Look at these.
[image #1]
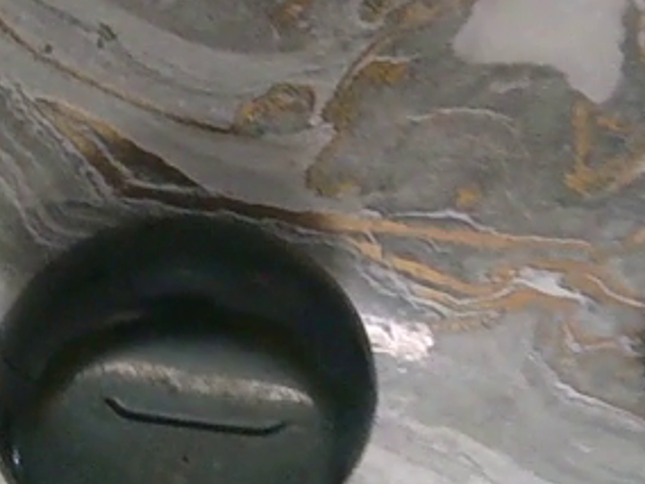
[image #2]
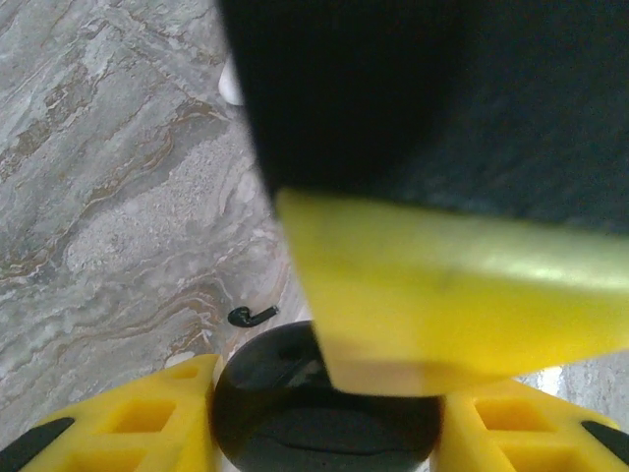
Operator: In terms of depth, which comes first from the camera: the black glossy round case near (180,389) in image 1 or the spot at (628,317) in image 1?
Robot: Of the black glossy round case near (180,389) in image 1 and the spot at (628,317) in image 1, the camera is closer to the black glossy round case near (180,389) in image 1.
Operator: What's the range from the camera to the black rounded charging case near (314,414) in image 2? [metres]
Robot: In camera coordinates, the black rounded charging case near (314,414) in image 2 has a depth of 0.068 m.
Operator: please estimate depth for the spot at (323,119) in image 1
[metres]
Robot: The spot at (323,119) in image 1 is at a depth of 0.110 m.
